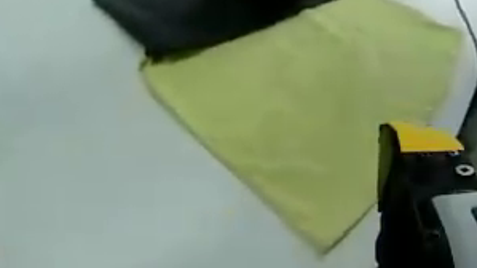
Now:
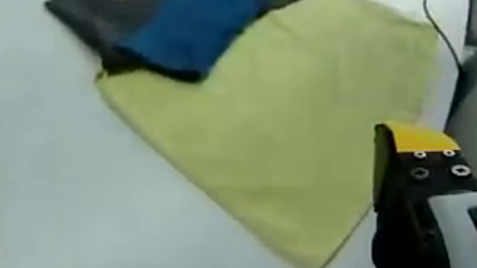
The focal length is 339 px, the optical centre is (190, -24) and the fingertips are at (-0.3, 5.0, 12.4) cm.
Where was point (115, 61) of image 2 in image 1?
[158, 51]
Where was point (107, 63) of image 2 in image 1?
[151, 52]
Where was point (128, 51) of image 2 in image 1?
[170, 43]
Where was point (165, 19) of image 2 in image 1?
[204, 15]
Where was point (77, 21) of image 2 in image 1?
[123, 15]
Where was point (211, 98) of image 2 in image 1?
[244, 88]
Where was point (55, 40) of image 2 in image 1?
[100, 33]
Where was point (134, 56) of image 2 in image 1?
[176, 47]
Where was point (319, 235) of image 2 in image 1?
[332, 216]
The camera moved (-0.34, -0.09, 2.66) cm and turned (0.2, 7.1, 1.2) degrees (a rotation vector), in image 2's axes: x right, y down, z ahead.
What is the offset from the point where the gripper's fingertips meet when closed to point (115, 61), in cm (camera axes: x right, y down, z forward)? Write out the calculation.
In image 1: (158, 51)
Lens distortion: small
With the camera's turn undone = (158, 51) rotated by (-0.2, -7.1, -1.2) degrees = (116, 55)
Disparity in y = 55 - 61 = -6 px, too small to triangulate
Estimated depth ≈ 30.0 cm
Right of the camera ≈ -6.8 cm
Down from the camera ≈ 7.8 cm
Offset = (right, down, depth) - fingertips = (-6.8, 7.8, 30.0) - (-0.3, 5.0, 12.4) = (-6.5, 2.8, 17.6) cm
Between the fingers? no
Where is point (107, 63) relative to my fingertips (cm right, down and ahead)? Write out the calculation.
In image 1: (151, 52)
Lens distortion: small
With the camera's turn undone = (151, 52) rotated by (-0.2, -7.1, -1.2) degrees = (109, 56)
Disparity in y = 56 - 63 = -7 px, too small to triangulate
Estimated depth ≈ 29.6 cm
Right of the camera ≈ -7.5 cm
Down from the camera ≈ 7.9 cm
Offset = (right, down, depth) - fingertips = (-7.5, 7.9, 29.6) - (-0.3, 5.0, 12.4) = (-7.2, 2.9, 17.2) cm
Between the fingers? no
